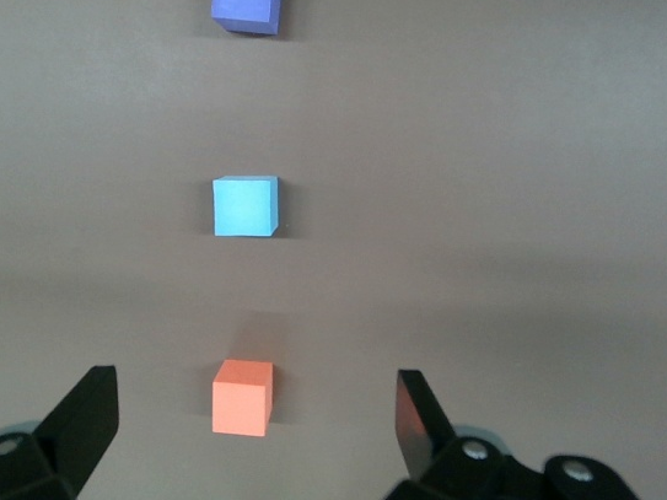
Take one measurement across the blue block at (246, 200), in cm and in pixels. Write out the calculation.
Actual size ~ 6.4 cm
Edges: (246, 176), (246, 236)
Size in the image = 236 - 176 = 60 px
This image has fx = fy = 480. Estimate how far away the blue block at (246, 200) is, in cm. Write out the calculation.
Distance = focal length * actual size / size in the image = 480 * 6.4 / 60 = 51.2 cm
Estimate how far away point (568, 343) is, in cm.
54.9
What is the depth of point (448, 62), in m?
0.514
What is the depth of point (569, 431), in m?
0.565
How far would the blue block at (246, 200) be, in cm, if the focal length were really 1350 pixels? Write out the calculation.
Distance = focal length * actual size / size in the image = 1350 * 6.4 / 60 = 144.0 cm
